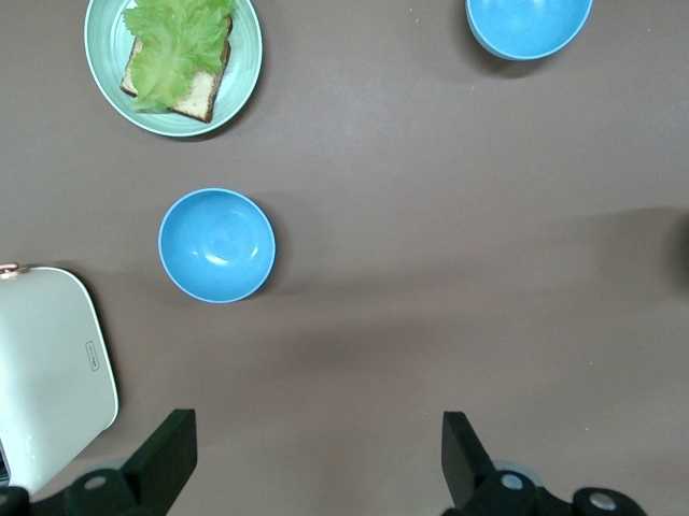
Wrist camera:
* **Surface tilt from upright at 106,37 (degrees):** 59
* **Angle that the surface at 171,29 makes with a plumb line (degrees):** 68
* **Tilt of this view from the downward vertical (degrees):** 10
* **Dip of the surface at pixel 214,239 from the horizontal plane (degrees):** 12
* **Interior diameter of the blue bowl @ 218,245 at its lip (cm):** 12.4
